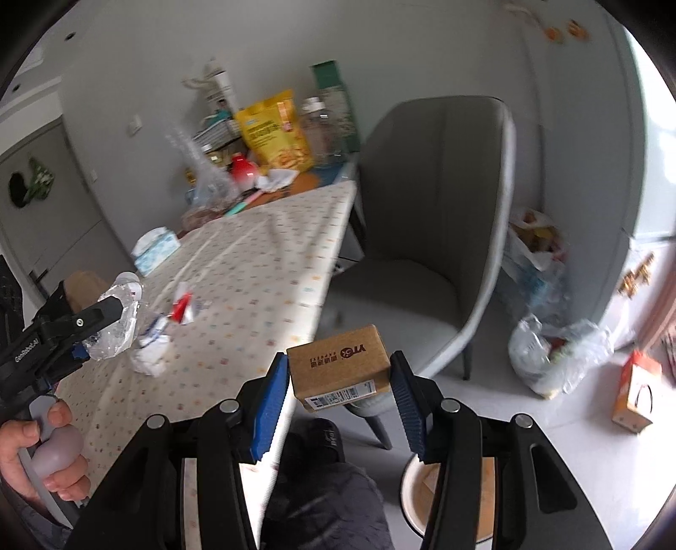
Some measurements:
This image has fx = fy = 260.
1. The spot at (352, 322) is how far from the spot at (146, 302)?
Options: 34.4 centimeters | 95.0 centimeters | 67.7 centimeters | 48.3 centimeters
48.3 centimeters
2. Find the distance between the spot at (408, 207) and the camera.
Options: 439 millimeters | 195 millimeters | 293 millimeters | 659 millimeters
659 millimeters
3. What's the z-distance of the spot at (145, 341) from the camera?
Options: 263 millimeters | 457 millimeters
263 millimeters
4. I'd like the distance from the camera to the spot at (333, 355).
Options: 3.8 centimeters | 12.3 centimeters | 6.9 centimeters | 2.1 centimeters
12.3 centimeters
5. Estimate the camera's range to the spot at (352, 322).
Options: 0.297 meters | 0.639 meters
0.639 meters
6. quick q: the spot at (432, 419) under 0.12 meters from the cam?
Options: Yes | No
Yes
